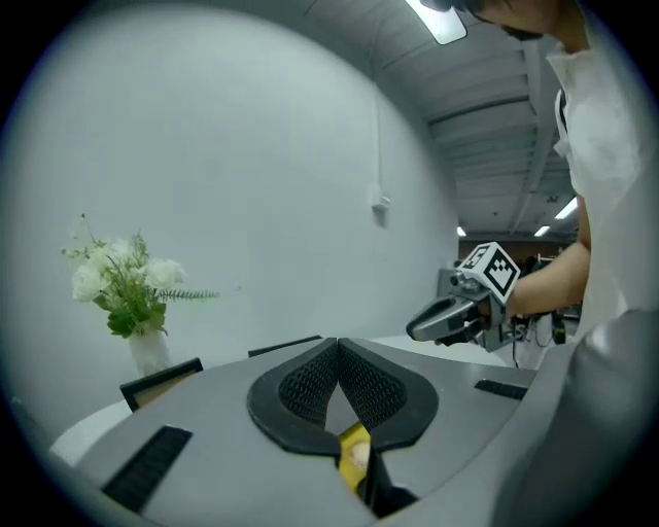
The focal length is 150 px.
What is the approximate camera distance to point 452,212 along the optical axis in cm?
156.5

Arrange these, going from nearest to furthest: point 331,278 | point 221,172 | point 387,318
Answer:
point 221,172, point 331,278, point 387,318

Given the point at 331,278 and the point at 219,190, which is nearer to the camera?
the point at 219,190

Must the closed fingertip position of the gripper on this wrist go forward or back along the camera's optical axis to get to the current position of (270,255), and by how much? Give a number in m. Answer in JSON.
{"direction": "forward", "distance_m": 0.291}

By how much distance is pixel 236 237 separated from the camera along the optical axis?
13.52 inches

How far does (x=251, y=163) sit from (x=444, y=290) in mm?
1599

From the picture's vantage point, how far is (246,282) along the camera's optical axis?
0.365 m

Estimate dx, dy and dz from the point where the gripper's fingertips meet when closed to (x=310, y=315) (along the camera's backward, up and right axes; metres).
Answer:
(-0.374, -0.116, -0.081)

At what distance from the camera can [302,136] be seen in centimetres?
41.7

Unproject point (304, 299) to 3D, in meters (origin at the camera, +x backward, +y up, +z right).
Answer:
(-0.469, -0.111, -0.089)

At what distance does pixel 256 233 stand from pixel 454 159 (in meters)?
2.642

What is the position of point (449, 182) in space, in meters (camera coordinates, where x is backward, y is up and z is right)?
(-1.526, 0.992, 1.430)

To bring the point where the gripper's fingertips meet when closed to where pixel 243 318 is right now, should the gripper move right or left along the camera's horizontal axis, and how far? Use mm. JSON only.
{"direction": "left", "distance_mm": 241}

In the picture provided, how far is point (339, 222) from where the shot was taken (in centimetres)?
53.5

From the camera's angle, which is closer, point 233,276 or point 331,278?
point 233,276

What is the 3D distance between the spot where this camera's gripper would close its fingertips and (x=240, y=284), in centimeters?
34.4

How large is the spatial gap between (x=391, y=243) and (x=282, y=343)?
0.639 meters

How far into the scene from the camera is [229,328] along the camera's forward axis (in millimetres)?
337

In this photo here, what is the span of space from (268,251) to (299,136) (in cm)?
38.1

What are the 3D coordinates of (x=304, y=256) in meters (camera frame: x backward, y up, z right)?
(-0.462, 0.019, -0.087)

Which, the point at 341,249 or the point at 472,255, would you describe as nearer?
the point at 472,255

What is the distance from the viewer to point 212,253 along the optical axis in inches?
12.27

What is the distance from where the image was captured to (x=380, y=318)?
0.719 metres

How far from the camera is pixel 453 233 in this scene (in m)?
1.588

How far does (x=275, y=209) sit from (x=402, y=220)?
0.669m

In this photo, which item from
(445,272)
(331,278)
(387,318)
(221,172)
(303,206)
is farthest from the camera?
(445,272)

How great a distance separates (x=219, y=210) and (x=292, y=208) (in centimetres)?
19.5
